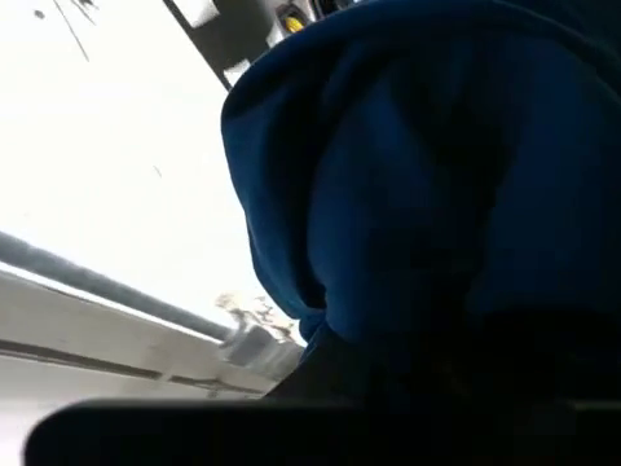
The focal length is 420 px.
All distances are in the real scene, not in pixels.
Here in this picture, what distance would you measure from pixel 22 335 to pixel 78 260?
431 millimetres

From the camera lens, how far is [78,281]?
1480 millimetres

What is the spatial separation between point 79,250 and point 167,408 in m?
1.554

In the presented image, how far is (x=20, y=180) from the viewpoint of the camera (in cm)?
115.7

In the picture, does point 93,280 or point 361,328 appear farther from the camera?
point 93,280

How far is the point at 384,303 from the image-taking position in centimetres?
8.0

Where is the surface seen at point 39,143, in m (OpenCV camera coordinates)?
(-0.685, -0.228, 1.133)

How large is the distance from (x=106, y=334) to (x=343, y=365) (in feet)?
6.733

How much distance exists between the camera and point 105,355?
1.942 meters

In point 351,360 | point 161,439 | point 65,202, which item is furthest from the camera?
point 65,202

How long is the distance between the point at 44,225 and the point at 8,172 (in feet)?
0.658

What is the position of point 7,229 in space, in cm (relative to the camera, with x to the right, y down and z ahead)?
(-81.7, -0.8, 121.2)

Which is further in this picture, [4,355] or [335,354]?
[4,355]

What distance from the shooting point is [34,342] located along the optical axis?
164.8 cm

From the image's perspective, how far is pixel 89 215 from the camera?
1.363 meters

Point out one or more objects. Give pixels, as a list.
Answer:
- blue cloth [452,194]

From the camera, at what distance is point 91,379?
6.400ft

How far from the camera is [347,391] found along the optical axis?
0.196ft
